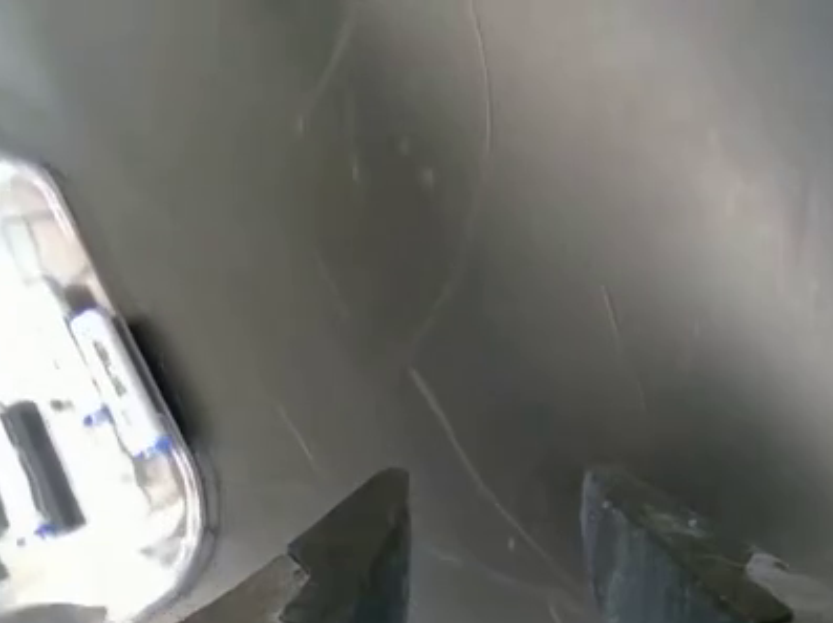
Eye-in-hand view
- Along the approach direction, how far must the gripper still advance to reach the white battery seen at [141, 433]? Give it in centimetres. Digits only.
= 7.4
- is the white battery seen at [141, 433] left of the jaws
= yes
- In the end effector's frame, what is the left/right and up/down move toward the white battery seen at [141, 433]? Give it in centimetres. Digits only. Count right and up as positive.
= -8.8, -2.4
